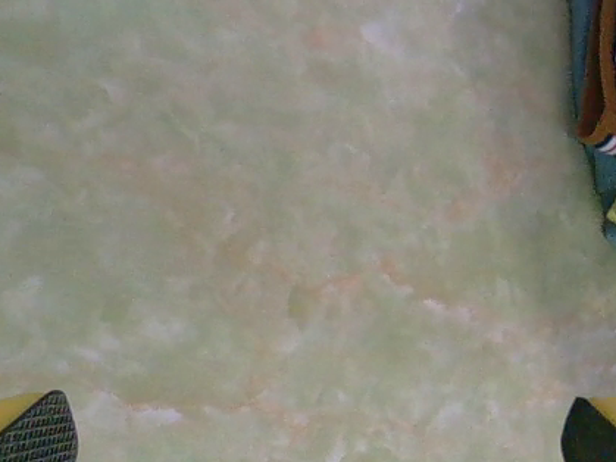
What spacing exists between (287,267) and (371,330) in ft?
0.178

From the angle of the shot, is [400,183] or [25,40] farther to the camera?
[400,183]

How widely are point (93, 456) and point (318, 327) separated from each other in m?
0.104

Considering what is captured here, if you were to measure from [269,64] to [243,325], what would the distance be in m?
0.122

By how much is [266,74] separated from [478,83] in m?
0.158

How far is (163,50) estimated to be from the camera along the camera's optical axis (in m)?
0.239

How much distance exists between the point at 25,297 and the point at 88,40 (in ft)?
0.331

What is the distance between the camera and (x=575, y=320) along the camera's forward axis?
1.226 feet

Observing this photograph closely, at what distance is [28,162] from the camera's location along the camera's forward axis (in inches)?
7.96

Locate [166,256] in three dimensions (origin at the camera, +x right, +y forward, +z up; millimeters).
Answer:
(-55, 225, -10)

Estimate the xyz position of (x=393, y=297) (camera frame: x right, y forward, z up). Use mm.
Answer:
(42, 288, -33)

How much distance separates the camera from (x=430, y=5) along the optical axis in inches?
13.63

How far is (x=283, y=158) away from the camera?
26.5 cm

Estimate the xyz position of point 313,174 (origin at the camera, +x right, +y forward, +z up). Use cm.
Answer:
(0.3, 27.3, 2.7)

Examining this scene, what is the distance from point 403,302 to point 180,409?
0.124m

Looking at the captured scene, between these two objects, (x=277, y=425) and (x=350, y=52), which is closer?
(x=277, y=425)

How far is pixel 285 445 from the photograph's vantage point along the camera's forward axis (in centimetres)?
24.1

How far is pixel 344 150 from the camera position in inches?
11.27

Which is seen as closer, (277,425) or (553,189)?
(277,425)

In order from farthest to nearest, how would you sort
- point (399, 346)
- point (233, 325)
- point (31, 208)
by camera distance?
point (399, 346), point (233, 325), point (31, 208)

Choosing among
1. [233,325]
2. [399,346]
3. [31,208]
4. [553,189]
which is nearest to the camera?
[31,208]

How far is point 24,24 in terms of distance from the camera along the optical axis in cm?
20.9

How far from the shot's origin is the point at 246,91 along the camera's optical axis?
25.9 cm
